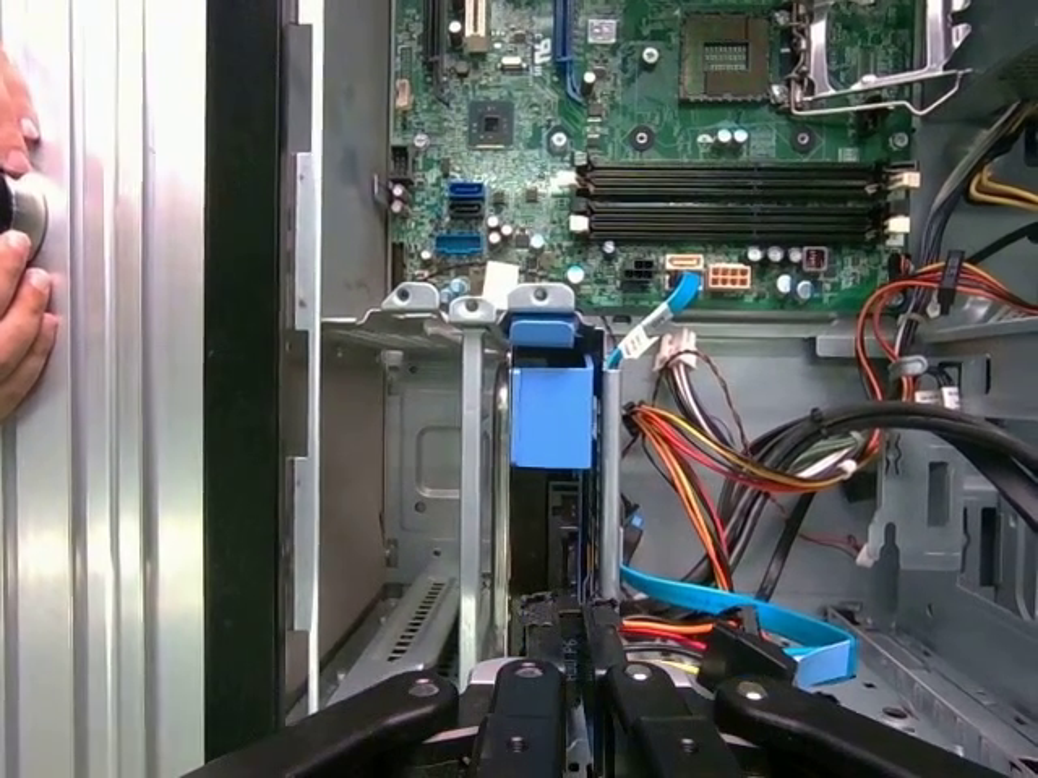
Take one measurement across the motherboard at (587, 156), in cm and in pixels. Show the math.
Actual size ~ 24.4 cm
Endpoints: (391, 156), (910, 156)
Apparent size = 910 - 391 = 519 px
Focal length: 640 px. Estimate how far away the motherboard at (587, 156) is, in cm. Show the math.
Distance from the camera = focal length * actual size / apparent size = 640 * 24.4 / 519 = 30.1 cm
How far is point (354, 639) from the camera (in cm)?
24.0
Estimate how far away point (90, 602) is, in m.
0.340
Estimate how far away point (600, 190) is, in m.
0.298
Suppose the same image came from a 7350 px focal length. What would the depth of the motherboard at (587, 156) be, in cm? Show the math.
Distance from the camera = focal length * actual size / apparent size = 7350 * 24.4 / 519 = 345.5 cm
